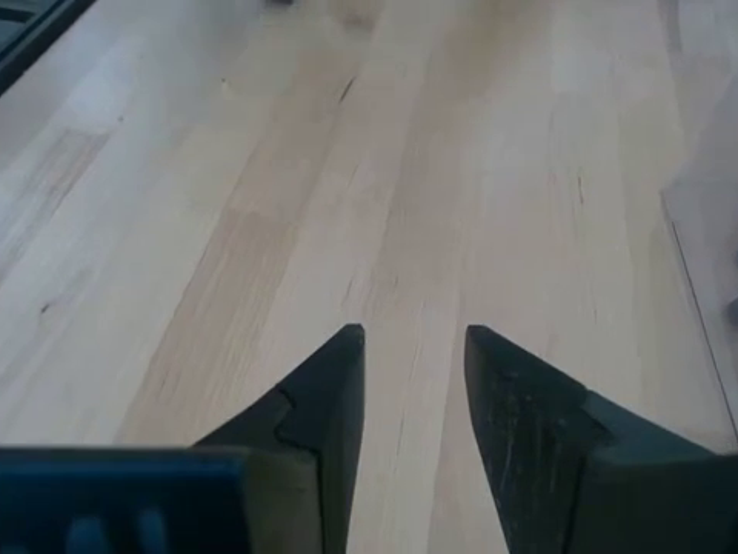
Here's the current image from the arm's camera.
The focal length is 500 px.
### So how far away from us is the surface at [577, 117] in this picture? Answer in metres. Just the number.
0.346

### Could you tell me how far apart the surface at [558, 203] and the surface at [197, 36] really are? Answer in metres. Just the number.
0.300

### Depth to the surface at [558, 203], please. Answer in metres. Just the number.
0.300

